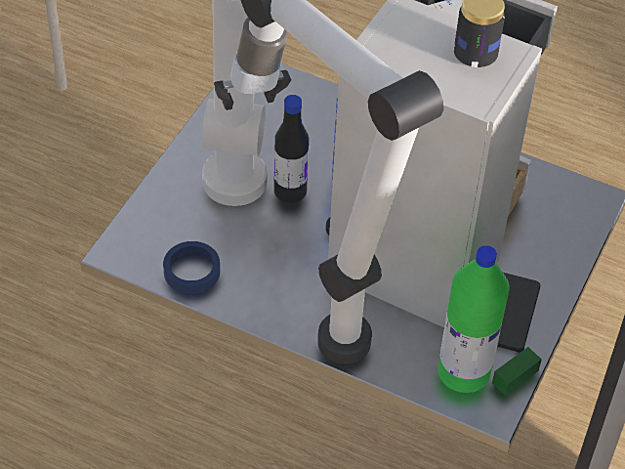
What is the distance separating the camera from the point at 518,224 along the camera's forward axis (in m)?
2.693

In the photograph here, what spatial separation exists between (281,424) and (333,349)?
3.522 ft

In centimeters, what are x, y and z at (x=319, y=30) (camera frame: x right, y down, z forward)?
(1.0, -28.2, 208.3)

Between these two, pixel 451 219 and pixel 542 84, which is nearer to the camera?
pixel 451 219

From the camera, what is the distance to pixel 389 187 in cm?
210.3

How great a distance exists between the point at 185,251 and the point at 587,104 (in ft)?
6.254

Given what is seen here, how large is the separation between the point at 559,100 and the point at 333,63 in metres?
2.253

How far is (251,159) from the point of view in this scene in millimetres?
2664

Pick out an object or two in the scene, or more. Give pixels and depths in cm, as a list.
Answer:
- phone [518, 312]: 255.8 cm
- bottle [473, 322]: 231.2 cm

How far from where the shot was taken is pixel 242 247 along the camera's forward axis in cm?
263.9

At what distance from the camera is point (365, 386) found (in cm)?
247.6

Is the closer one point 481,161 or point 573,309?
point 481,161

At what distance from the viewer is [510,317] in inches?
100.43

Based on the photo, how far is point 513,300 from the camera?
101.32 inches

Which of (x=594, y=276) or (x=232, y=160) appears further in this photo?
(x=594, y=276)

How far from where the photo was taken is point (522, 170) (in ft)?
8.741

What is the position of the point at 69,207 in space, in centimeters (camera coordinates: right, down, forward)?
(-63.0, -7.0, 390.1)

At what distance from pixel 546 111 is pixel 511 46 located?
195.9 cm
